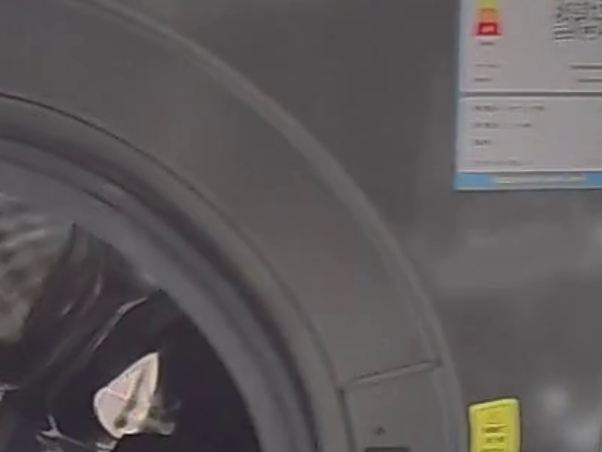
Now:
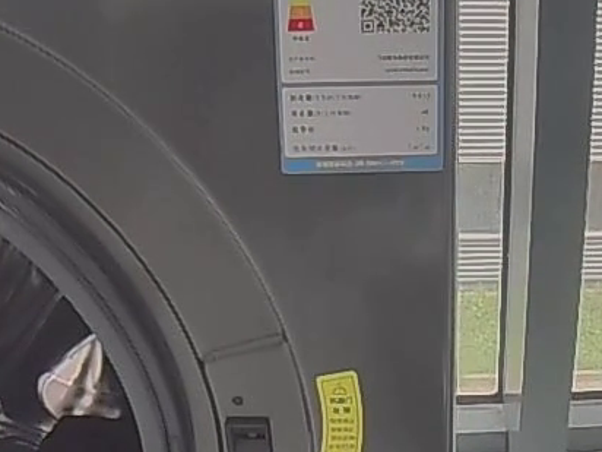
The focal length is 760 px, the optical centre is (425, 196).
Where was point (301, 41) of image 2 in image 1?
[487, 47]
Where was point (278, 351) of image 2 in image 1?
[427, 378]
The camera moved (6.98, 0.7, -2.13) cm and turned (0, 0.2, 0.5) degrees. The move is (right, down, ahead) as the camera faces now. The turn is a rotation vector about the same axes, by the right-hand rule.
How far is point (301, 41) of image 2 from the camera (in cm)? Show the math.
In image 1: (487, 47)
Lens distortion: small
Corrected for the turn = (487, 47) rotated by (0, -0.2, -0.5) degrees = (483, 47)
Shift in x = 483 - 301 = 182 px
Pixels from centre = 483 - 425 = 58 px
Depth = (focal length * move right - pixels from centre * move ahead) / shift = (760 * 6.98 - 58 * (-2.13)) / 182 = (5304.8 - (-123.54)) / 182 = 5428.34 / 182 = 29.8 cm
